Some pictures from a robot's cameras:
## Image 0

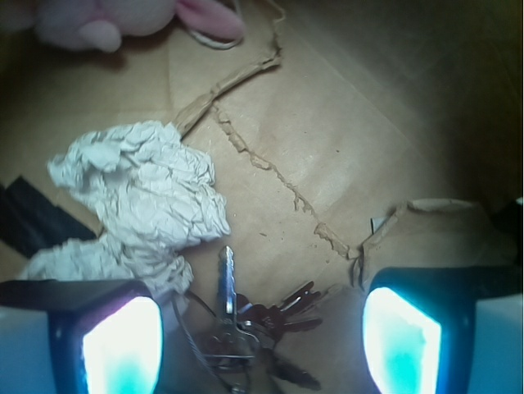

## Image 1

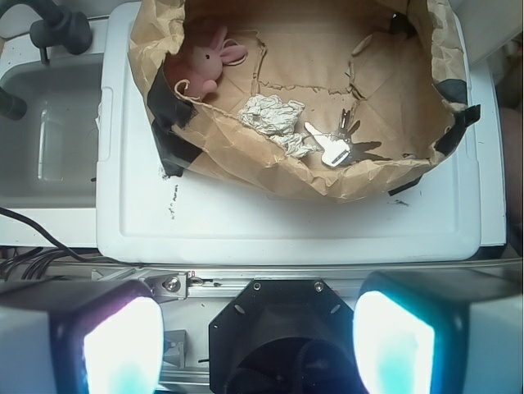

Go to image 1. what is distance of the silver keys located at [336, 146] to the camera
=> approximately 0.282 meters
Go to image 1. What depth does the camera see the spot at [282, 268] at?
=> approximately 0.277 meters
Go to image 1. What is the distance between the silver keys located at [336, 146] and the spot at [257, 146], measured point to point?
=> approximately 0.138 meters
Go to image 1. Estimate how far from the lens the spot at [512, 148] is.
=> approximately 0.280 meters
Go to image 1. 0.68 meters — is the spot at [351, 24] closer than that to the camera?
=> yes
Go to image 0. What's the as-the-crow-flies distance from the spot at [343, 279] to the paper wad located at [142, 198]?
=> approximately 0.100 meters
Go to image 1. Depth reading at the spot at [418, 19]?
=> approximately 0.225 meters
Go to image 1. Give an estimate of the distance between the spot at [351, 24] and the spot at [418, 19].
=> approximately 0.079 meters
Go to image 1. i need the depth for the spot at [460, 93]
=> approximately 0.174 meters
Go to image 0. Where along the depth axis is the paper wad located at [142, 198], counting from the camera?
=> approximately 0.097 meters
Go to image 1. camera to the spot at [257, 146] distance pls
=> approximately 0.176 meters
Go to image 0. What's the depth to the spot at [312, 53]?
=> approximately 0.134 meters
